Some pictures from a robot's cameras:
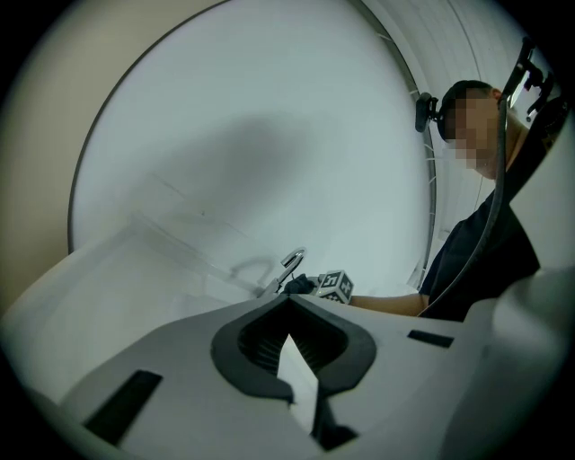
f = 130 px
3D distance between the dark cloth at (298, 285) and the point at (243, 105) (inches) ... 22.9
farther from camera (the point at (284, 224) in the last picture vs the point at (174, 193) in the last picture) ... point at (284, 224) in the last picture
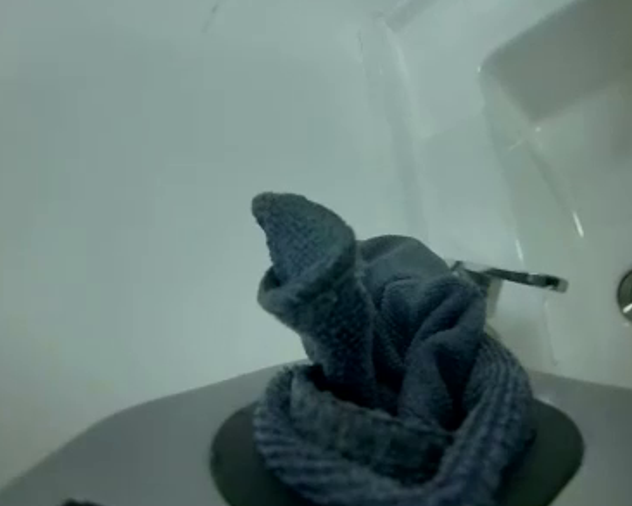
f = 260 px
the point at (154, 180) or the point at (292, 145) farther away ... point at (292, 145)
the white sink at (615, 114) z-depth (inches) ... 6.1
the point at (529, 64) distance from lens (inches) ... 7.6
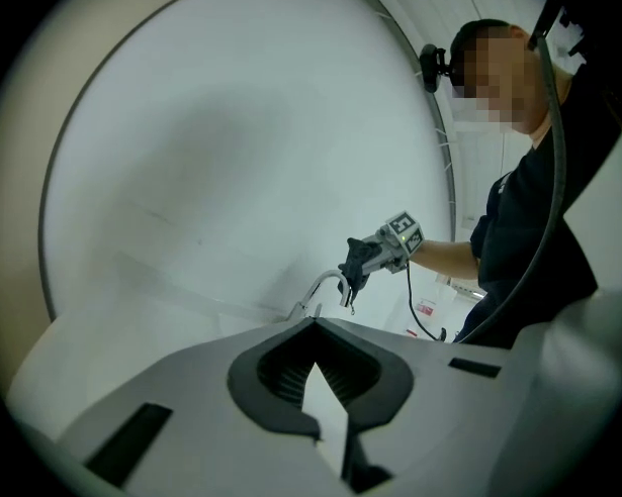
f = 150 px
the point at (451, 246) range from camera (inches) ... 13.3
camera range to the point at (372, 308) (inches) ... 33.3
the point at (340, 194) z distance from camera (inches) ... 20.6
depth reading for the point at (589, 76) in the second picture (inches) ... 6.3
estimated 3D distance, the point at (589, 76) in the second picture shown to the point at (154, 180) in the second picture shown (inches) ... 18.2
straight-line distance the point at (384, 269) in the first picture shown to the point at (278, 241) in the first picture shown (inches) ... 44.9
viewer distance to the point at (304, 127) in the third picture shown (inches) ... 15.2
